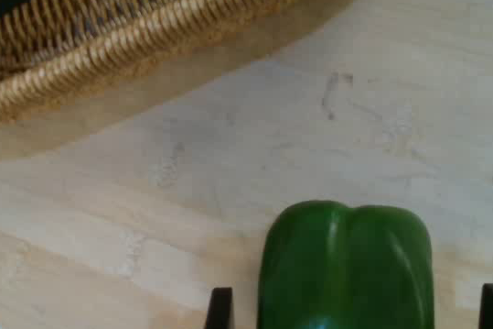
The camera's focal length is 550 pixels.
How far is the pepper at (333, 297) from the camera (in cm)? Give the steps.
Real size ≈ 5.7 cm
Opposite edges: (259, 297), (433, 297)
Apparent size = 433 - 259 = 174 px
Distance = focal length · real size / apparent size = 550 · 5.7 / 174 = 18.0 cm
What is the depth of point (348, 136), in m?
0.247
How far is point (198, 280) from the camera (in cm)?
25.3
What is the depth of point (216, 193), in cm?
25.6
